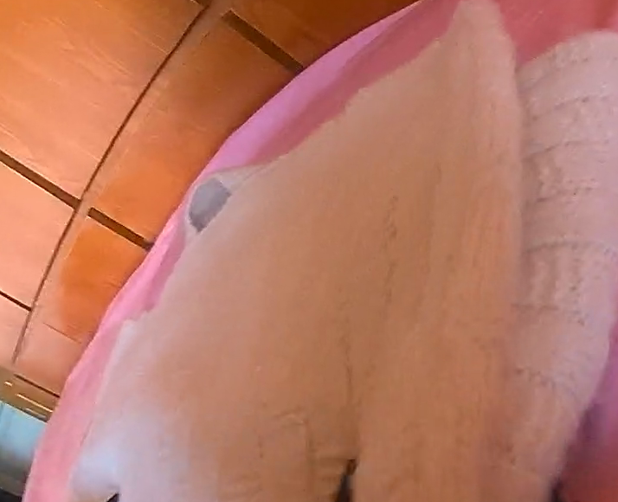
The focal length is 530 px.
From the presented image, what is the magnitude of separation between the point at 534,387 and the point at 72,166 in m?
0.744

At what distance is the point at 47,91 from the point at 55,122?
50 mm

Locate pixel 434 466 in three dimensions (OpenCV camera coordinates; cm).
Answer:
(2.2, 3.9, 9.1)

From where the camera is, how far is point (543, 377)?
0.097m

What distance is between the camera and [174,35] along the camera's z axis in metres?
0.546

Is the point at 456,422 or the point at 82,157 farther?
the point at 82,157

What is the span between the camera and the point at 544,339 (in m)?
0.101

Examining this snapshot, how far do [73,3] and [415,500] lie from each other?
24.52 inches

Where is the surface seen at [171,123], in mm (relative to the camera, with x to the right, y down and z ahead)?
(-172, -157, 637)

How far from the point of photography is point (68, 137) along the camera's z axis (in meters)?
0.673

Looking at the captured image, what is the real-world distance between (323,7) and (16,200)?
0.572m

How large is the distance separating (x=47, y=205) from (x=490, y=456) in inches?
32.65

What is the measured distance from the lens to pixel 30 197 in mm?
769

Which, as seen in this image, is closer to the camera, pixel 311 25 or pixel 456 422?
pixel 456 422

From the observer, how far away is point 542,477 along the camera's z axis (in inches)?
3.44

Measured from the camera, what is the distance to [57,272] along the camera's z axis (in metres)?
0.899

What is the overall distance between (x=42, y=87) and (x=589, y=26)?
25.10 inches

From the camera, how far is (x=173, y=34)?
0.545m

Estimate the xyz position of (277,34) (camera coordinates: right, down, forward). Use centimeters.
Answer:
(-4.2, -22.3, 52.8)

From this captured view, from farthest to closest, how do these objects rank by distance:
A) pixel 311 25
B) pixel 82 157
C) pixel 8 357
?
pixel 8 357 → pixel 82 157 → pixel 311 25

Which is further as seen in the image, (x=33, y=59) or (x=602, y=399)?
(x=33, y=59)

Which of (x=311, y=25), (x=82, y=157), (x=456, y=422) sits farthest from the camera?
(x=82, y=157)

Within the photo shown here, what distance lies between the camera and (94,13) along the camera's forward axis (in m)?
0.533
